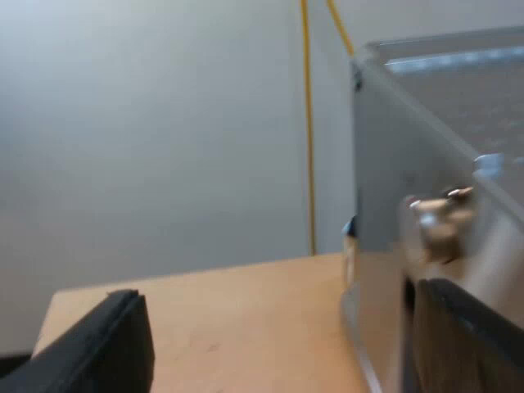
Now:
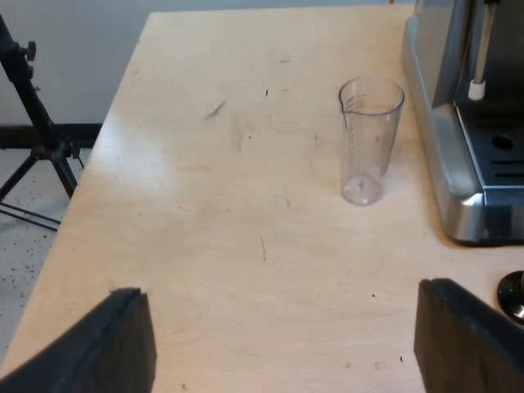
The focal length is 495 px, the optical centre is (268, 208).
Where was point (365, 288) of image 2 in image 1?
out of view
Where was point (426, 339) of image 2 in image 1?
on the gripper
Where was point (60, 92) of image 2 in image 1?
out of view
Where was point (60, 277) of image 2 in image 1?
out of view
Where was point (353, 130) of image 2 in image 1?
out of view
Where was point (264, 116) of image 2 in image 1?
out of view
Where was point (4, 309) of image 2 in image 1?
out of view
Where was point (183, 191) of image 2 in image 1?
out of view
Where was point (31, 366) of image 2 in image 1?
on the gripper
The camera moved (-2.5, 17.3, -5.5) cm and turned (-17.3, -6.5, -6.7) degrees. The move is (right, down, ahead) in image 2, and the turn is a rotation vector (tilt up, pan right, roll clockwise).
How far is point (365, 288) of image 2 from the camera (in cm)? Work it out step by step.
Same point in image 1: out of view, so can't triangulate
Depth ≈ 41.3 cm
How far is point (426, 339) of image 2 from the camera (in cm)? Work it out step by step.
Same point in image 1: it moves with the camera, so can't triangulate
Depth ≈ 11.2 cm
